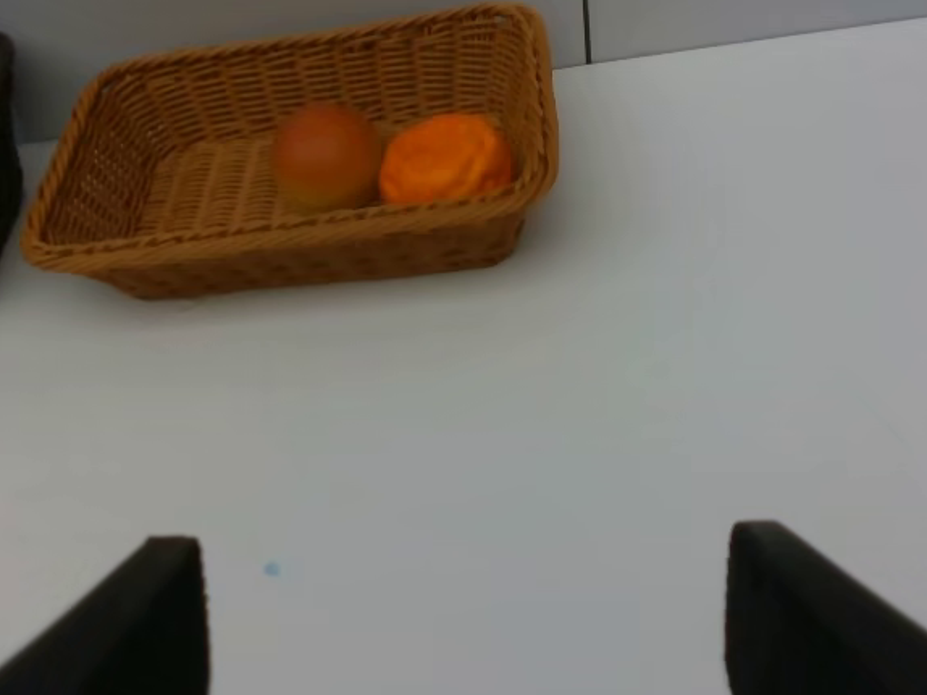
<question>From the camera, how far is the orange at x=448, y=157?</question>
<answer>51.5 cm</answer>
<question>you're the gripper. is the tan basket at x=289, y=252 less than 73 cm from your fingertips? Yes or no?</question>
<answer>Yes</answer>
